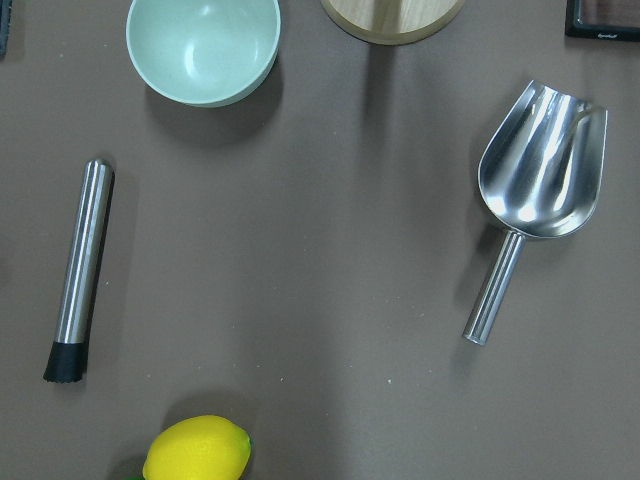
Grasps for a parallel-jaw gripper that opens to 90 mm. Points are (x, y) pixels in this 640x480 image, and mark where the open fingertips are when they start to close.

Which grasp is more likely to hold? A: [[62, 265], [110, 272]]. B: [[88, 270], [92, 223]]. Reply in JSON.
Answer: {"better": "A", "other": "too_narrow"}

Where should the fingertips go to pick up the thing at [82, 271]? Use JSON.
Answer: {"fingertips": [[64, 265], [109, 271]]}

